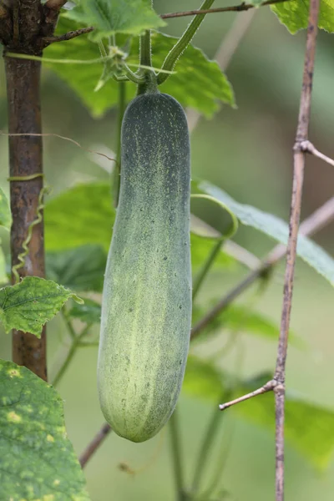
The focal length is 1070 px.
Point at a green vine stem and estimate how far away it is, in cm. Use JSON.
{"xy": [118, 142], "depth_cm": 66.7}
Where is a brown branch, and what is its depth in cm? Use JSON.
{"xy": [25, 193], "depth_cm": 59.7}
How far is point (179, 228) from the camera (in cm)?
57.9
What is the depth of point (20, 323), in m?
0.540
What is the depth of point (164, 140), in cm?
58.4
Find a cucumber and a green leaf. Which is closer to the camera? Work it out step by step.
Cucumber: pixel (148, 272), depth ≈ 56.5 cm
Green leaf: pixel (181, 84), depth ≈ 73.9 cm
Comparison: 56.5 < 73.9
Closer to the camera: cucumber
